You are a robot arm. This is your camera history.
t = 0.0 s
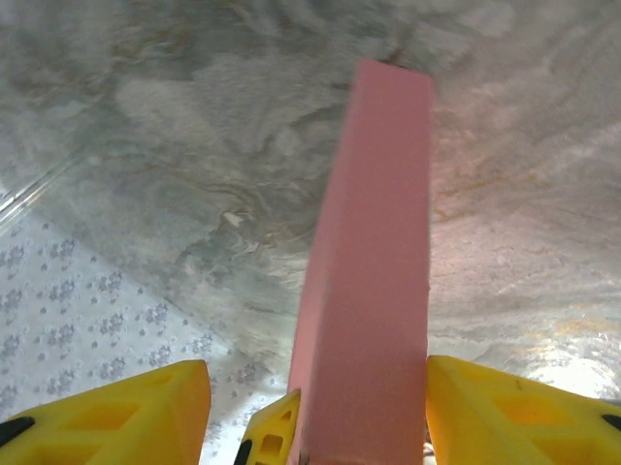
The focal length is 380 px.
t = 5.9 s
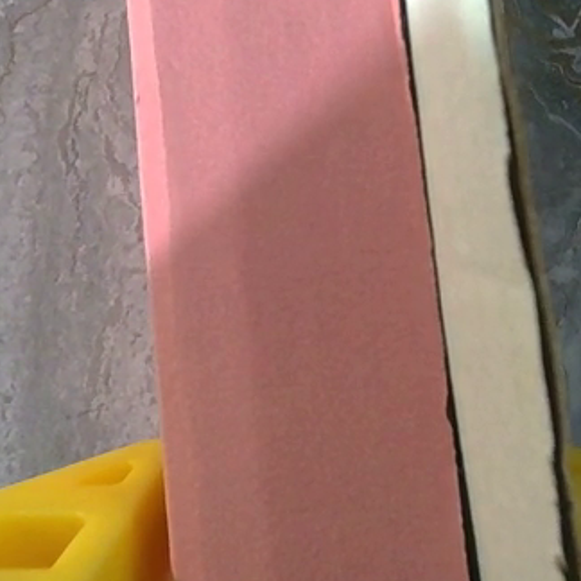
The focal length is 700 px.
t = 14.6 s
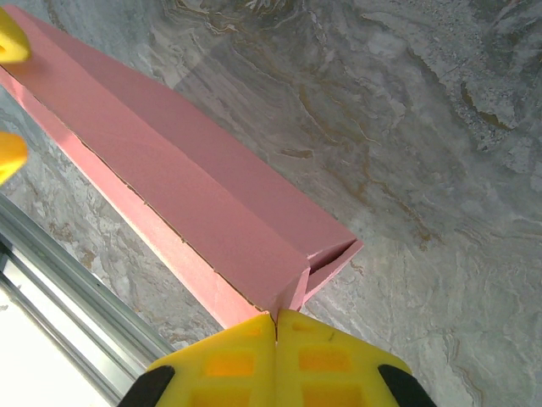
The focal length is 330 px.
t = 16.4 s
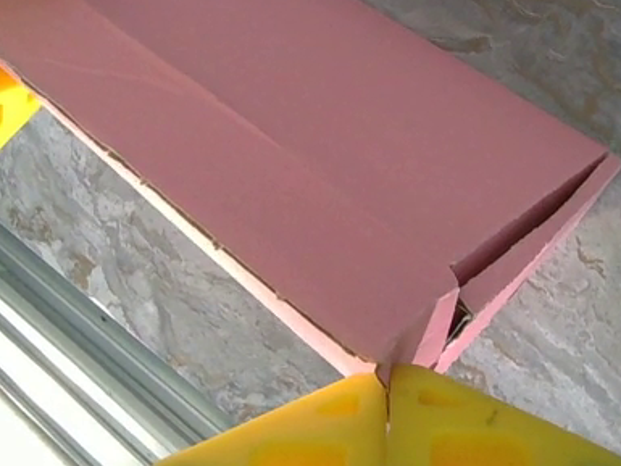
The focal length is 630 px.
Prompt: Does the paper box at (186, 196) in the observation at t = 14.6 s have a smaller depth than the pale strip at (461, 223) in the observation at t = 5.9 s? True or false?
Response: False.

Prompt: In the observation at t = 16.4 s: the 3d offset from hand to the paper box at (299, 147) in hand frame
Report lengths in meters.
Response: Left: 0.016 meters, up: 0.025 meters, forward: 0.038 meters.

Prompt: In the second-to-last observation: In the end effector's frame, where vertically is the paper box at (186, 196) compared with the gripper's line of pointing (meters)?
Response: Up: 0.030 meters.

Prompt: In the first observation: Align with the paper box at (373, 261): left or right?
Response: Right.

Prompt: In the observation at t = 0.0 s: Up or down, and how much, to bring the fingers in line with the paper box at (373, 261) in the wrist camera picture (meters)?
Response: Up: 0.022 meters.

